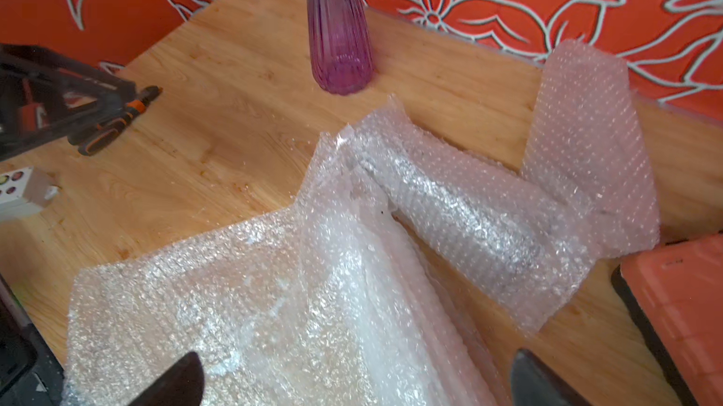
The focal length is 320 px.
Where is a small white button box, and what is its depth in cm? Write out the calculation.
Location: (10, 195)
Endpoints: (3, 173), (15, 218)
Apparent size = √((15 - 3)² + (218 - 173)²) = 47 px
Physical size ≈ 6.5 cm
Depth = focal length × physical size / apparent size = 320 × 6.5 / 47 = 44.3 cm
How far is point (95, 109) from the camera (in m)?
0.240
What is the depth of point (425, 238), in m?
0.355
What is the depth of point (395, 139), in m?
0.351
